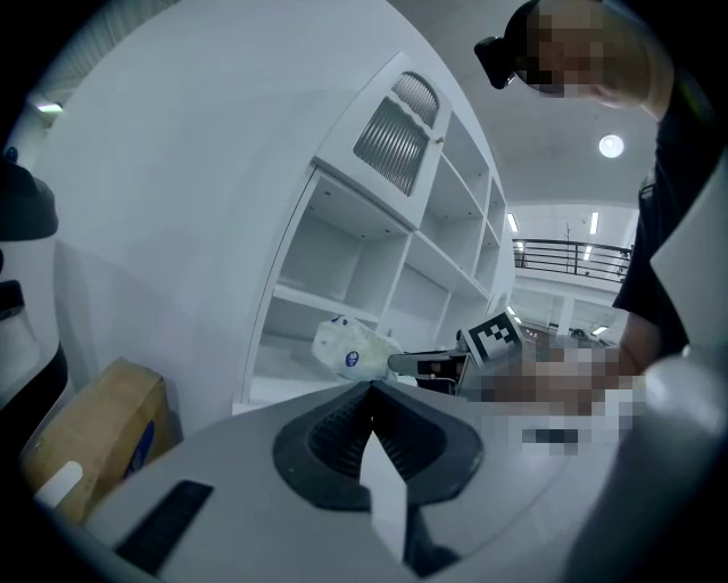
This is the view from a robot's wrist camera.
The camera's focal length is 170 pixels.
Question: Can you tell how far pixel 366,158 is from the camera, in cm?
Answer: Depth: 31.4 cm.

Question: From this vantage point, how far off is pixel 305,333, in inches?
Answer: Approximately 22.5 in.

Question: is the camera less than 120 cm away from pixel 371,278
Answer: yes

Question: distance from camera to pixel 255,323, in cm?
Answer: Estimated at 27.7 cm.

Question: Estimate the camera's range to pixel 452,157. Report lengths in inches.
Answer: It's 27.6 in away.

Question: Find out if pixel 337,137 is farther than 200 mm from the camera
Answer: yes

